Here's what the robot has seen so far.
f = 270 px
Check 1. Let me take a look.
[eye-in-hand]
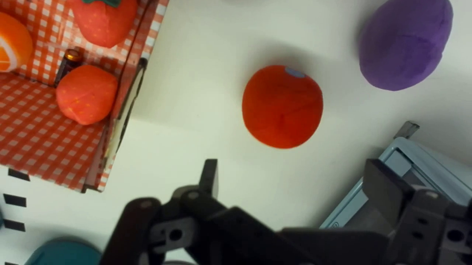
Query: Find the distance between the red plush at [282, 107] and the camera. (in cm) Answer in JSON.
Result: {"answer_cm": 22.6}
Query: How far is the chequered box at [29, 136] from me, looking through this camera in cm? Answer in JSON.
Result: {"answer_cm": 23.5}
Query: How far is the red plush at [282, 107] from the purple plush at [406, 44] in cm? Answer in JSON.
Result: {"answer_cm": 10.8}
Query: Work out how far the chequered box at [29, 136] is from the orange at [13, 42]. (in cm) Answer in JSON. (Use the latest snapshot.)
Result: {"answer_cm": 8.1}
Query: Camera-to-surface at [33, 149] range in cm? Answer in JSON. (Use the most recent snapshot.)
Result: {"answer_cm": 22.9}
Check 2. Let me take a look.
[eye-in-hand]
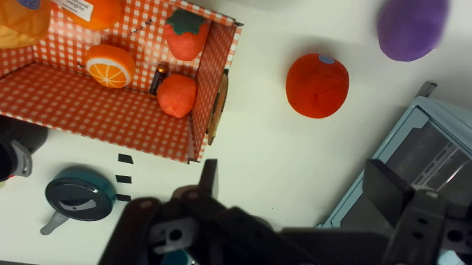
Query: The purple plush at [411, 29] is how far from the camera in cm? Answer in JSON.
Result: {"answer_cm": 28.5}
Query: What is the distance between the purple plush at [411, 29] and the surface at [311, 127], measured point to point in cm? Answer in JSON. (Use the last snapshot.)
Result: {"answer_cm": 18.2}
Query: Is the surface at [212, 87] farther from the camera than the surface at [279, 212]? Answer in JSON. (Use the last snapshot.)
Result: {"answer": false}
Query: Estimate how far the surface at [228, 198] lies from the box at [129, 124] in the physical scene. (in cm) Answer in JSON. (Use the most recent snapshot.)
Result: {"answer_cm": 25.4}
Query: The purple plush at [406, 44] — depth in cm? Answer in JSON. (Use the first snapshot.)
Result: {"answer_cm": 21.4}
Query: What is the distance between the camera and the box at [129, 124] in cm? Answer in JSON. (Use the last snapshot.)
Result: {"answer_cm": 34.0}
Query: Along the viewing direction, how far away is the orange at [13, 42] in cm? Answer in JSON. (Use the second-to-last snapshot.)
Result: {"answer_cm": 23.0}
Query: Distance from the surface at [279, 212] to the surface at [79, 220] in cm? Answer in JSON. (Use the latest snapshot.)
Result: {"answer_cm": 41.7}
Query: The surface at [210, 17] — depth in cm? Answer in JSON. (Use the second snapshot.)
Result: {"answer_cm": 24.4}
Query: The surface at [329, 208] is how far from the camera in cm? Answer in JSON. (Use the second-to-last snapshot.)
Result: {"answer_cm": 37.8}
